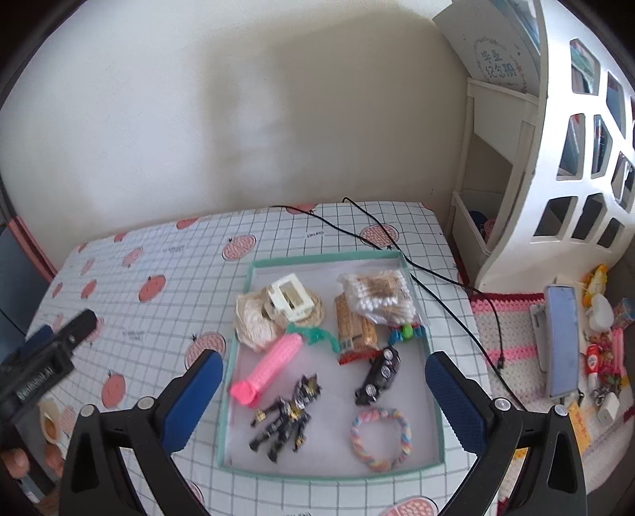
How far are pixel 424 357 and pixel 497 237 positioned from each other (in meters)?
0.243

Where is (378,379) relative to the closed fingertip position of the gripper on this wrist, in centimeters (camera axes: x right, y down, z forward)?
(5.6, 6.4, 10.0)

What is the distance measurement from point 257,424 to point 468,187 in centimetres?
59.7

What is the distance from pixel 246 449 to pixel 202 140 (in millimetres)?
588

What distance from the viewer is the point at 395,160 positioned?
1.537 ft

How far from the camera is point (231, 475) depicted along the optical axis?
19.5 centimetres

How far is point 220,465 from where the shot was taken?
200 millimetres

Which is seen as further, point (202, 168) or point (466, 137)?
point (202, 168)

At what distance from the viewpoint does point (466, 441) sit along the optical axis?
6.1cm

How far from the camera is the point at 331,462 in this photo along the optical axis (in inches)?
7.95

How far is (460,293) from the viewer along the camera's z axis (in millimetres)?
318

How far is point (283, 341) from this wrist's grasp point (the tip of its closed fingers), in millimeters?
156

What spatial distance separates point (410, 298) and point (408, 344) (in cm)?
6.8

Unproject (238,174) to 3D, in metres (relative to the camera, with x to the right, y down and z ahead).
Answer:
(-0.197, -0.250, 0.515)

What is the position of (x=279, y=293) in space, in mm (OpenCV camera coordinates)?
(-50, 16, 286)

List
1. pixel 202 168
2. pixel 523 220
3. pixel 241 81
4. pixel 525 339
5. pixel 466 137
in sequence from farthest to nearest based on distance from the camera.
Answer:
pixel 202 168 → pixel 466 137 → pixel 241 81 → pixel 525 339 → pixel 523 220

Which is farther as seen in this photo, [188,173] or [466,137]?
[188,173]

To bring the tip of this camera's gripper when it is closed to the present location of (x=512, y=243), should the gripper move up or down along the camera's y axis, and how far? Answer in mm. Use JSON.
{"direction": "up", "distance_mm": 81}

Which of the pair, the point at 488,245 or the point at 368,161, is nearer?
the point at 488,245

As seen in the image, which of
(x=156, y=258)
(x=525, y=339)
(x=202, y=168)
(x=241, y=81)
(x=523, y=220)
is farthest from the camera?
(x=202, y=168)

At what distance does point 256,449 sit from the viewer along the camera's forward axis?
199 millimetres

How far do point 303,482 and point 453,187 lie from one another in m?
0.618

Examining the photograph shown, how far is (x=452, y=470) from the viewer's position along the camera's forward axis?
175 millimetres

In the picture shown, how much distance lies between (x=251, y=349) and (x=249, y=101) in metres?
0.460

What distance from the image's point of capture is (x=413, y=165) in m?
0.468

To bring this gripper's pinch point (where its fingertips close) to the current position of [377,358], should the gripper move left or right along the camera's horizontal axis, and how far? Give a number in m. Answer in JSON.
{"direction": "right", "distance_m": 0.059}

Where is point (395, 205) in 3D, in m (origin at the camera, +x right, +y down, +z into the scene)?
(0.150, -0.154, 0.466)
